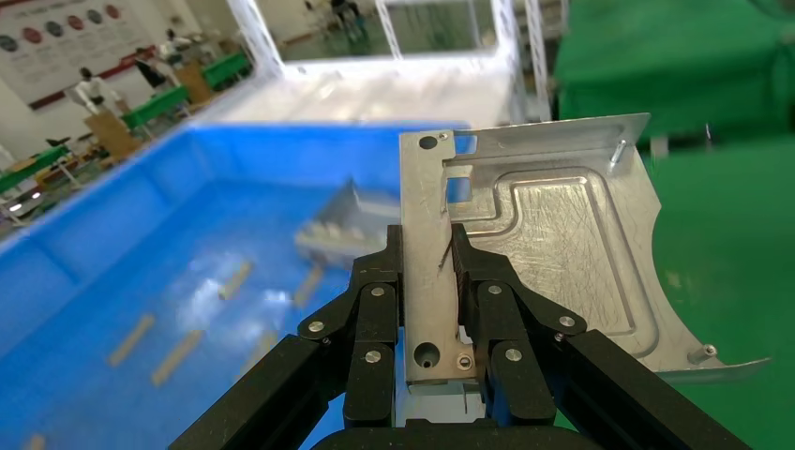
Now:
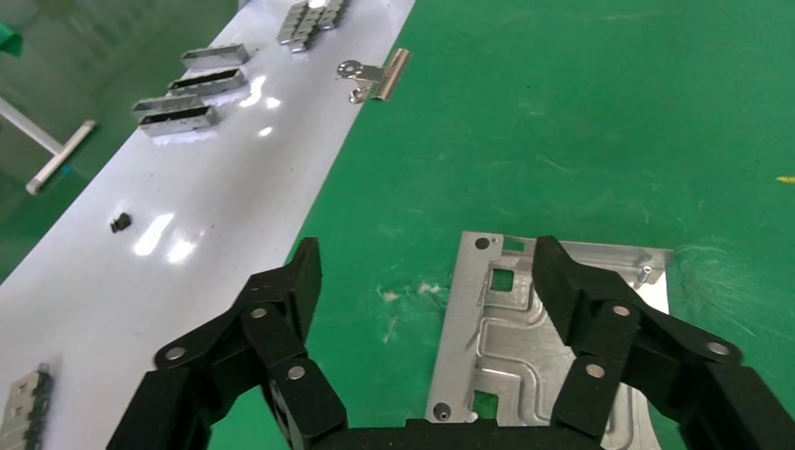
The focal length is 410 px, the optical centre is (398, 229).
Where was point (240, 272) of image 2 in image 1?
out of view
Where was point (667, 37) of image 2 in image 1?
[764, 382]
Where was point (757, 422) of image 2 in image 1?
on the gripper
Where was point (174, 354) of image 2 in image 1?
on the gripper
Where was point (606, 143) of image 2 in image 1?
out of view
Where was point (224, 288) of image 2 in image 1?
out of view
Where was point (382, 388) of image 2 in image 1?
out of view
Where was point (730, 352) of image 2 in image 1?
on the gripper
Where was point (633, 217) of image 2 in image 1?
out of view
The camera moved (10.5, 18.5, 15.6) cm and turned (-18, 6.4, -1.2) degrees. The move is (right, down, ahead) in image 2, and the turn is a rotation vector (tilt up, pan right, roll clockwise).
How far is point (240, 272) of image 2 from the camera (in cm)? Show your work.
In image 1: out of view, so can't triangulate
Depth by eye ~ 48.1 cm
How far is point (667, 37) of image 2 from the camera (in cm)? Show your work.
In image 1: (764, 382)
Lens distortion: small
Without the rotation = (764, 382) rotated by (18, -6.4, 1.2) degrees = (669, 246)
Shift in y = 246 - 37 = 209 px
Pixels from centre = 246 - 229 = 17 px
Depth = (focal length * move down - pixels from centre * move ahead) / shift = (410 * 18.5 - 17 * 15.6) / 209 = (7585 - 265.2) / 209 = 7319.8 / 209 = 35.0 cm
